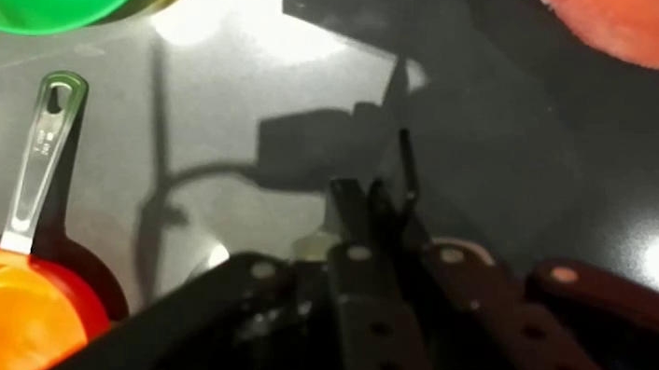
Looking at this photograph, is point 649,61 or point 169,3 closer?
point 649,61

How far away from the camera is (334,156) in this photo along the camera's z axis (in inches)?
11.91

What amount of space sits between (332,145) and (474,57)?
0.07 m

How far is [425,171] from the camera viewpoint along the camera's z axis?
0.30 meters

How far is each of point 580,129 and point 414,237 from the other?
177 mm

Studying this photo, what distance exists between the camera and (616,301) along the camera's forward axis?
12.0 cm

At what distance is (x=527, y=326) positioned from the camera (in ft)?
0.34

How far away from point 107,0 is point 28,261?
0.12m

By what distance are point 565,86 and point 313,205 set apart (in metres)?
0.12

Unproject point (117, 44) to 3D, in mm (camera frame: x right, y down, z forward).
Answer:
(-94, -62, 292)

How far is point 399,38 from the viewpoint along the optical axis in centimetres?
28.7

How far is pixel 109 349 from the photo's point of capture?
9.7cm

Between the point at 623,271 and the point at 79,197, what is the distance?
24.4 cm

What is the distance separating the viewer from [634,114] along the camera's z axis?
292 mm

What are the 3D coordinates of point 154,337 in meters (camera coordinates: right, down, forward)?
(-0.026, 0.023, 0.100)

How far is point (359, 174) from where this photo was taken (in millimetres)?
305

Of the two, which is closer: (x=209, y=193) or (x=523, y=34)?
(x=523, y=34)

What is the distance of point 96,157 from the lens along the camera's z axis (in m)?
0.31

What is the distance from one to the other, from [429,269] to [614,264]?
0.21 m

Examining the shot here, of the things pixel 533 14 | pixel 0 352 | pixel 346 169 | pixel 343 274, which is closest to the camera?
pixel 343 274

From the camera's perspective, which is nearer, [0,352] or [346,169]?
[346,169]

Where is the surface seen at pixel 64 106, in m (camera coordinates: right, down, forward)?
(-0.117, -0.035, 0.290)

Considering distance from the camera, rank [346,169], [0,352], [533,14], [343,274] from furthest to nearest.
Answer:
[0,352]
[346,169]
[533,14]
[343,274]
